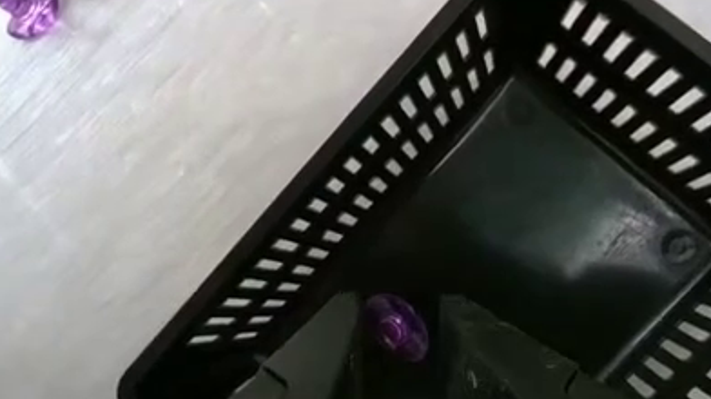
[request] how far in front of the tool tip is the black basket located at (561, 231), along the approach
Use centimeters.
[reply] about 7.0cm
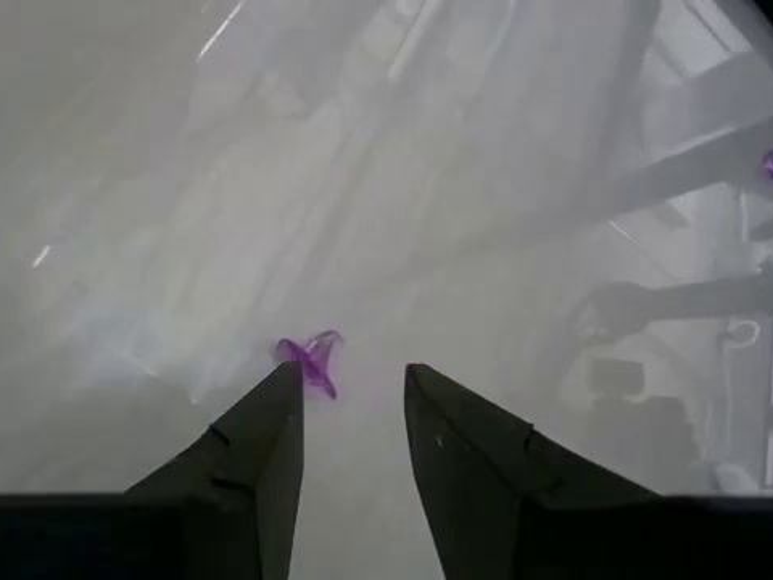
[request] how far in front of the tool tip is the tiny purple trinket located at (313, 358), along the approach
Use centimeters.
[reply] about 5.2cm
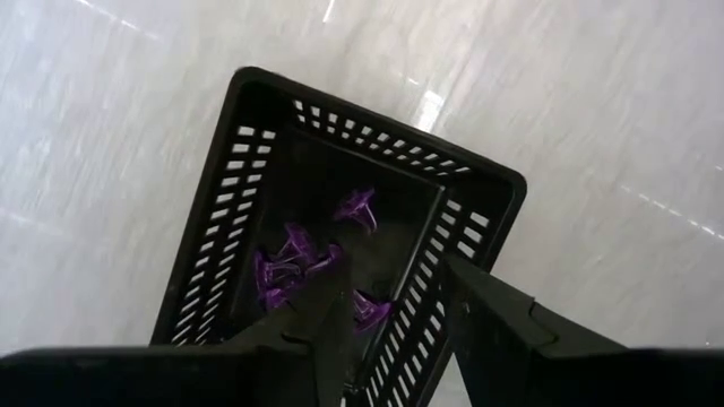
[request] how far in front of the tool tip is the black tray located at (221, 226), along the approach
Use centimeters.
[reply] about 4.3cm
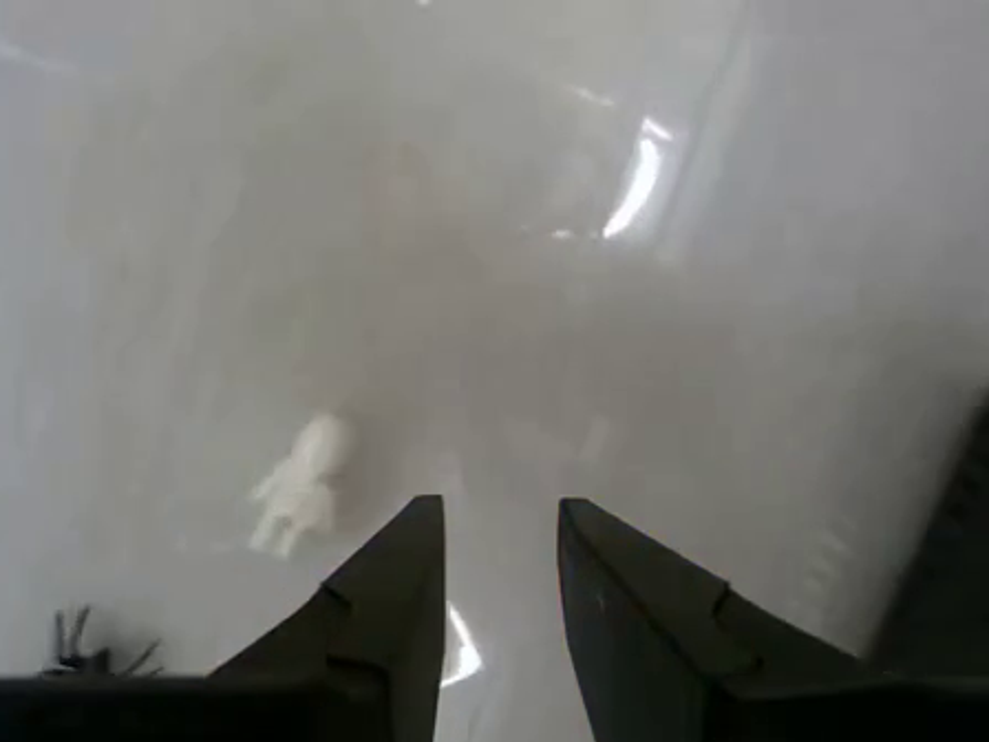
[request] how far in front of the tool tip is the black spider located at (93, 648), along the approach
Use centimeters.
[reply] about 5.3cm
